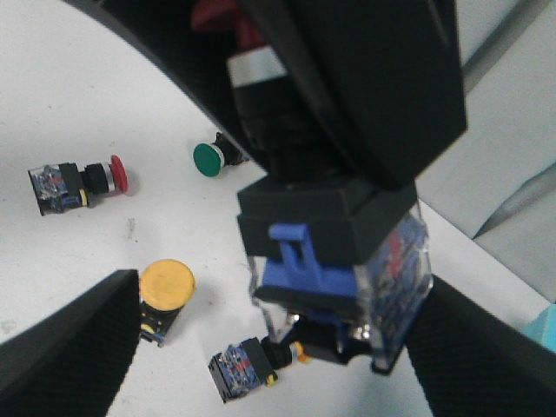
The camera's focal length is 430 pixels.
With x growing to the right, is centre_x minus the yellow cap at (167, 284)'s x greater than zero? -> Yes
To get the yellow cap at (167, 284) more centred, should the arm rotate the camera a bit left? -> Yes
